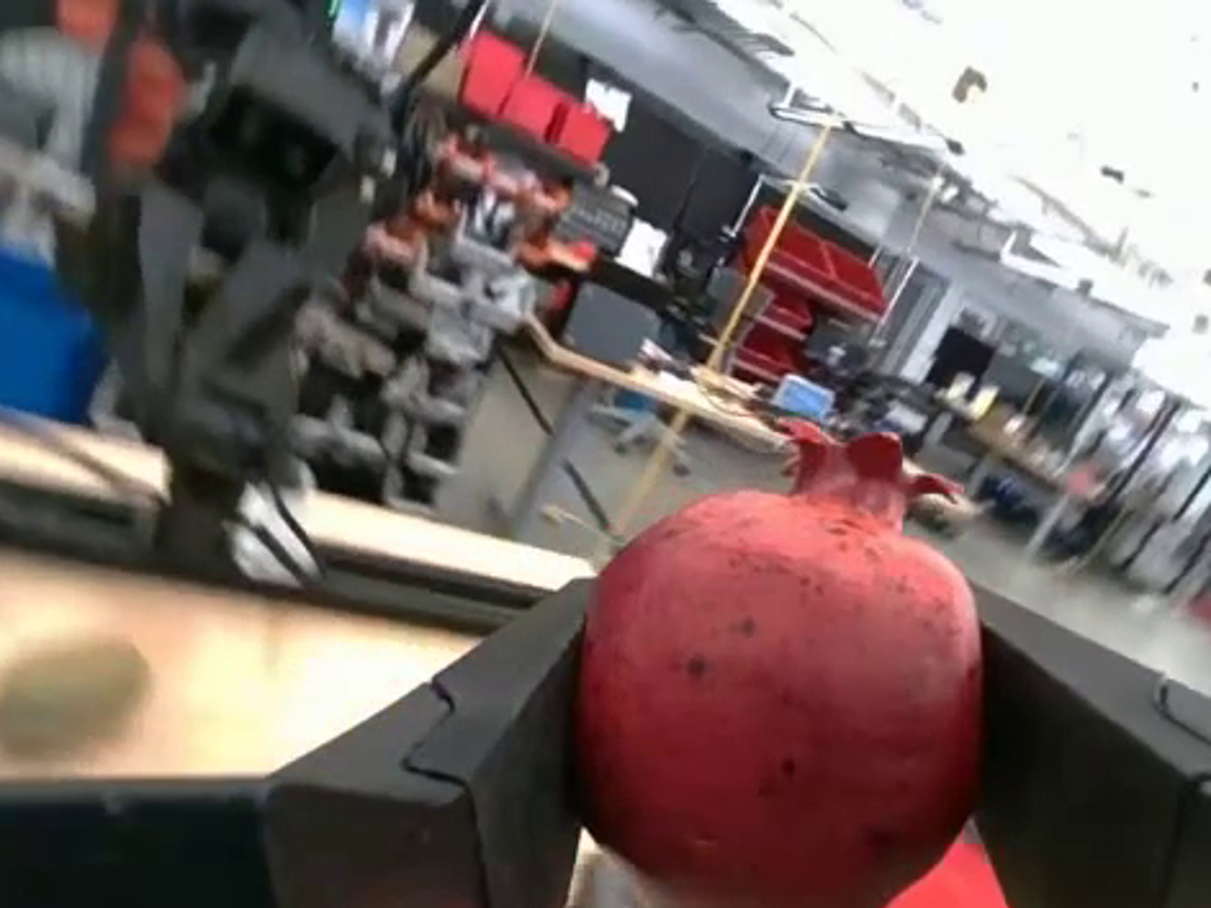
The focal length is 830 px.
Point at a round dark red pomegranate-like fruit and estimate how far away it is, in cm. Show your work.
Location: (782, 695)
Endpoints: (579, 672), (980, 672)
Span in the image = 980 - 579 = 401 px
Actual span: about 4.1 cm
Depth = focal length * actual span / span in the image = 830 * 4.1 / 401 = 8.5 cm
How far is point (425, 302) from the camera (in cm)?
218.9
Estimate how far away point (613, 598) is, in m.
0.09
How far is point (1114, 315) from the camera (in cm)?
529.8
